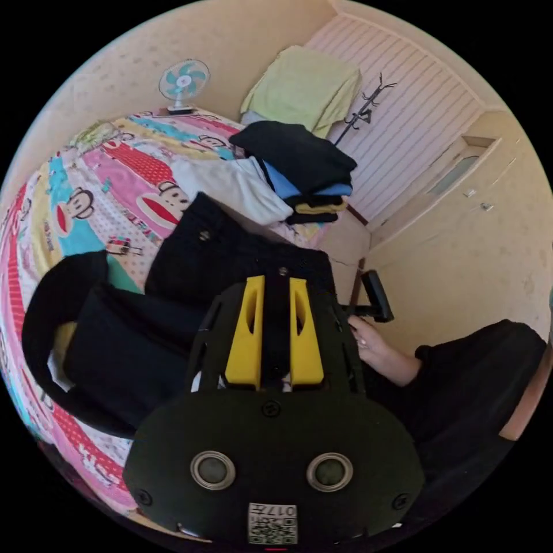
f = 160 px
1. Which is nearer to the camera, would you say: the surface at 146,292 or the surface at 213,363?
The surface at 213,363
2. What is the Euclidean distance between the surface at 240,367 and the surface at 144,286? No need to be exact. Spell it out.
Twenty-nine centimetres
3. The surface at 194,212 to the surface at 213,363, how far? No need to be exact. Spell it out.
Thirty-three centimetres
4. Can you tell if the surface at 305,340 is more than 3 centimetres away from the camera? Return a boolean.
True
